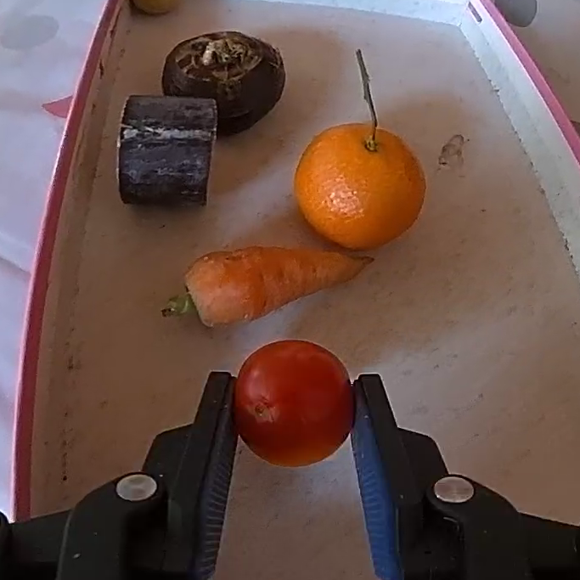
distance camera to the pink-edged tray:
16.8 centimetres
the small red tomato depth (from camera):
10.2 centimetres
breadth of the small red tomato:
2.5 centimetres
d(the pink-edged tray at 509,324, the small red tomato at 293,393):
10.0 centimetres
